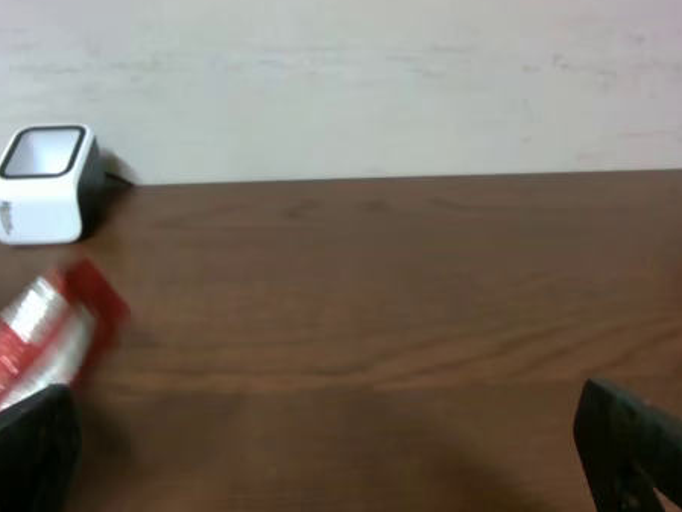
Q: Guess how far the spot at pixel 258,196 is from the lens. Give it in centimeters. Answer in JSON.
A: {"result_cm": 56.7}
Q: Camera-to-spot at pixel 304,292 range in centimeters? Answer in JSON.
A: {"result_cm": 41.1}
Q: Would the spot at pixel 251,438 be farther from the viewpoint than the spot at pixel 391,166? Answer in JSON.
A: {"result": false}
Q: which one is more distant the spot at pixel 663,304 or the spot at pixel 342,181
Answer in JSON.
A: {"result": "spot at pixel 342,181"}
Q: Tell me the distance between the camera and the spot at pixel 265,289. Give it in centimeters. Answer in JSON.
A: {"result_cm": 41.2}
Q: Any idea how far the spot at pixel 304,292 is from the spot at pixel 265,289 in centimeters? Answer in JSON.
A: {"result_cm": 3.3}
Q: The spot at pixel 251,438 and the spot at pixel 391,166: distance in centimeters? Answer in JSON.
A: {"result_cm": 41.5}
